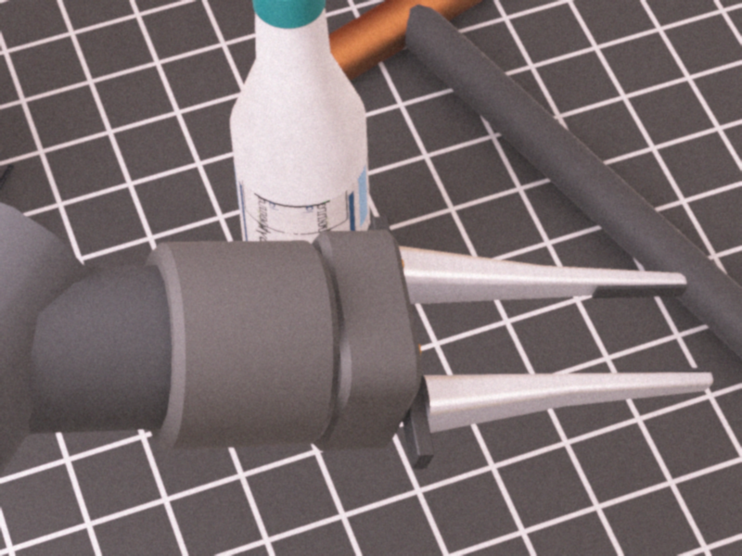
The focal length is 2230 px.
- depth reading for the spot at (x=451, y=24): 117.6 cm
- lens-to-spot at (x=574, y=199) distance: 111.6 cm
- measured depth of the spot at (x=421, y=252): 79.5 cm
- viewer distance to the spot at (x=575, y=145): 112.0 cm
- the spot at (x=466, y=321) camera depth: 108.9 cm
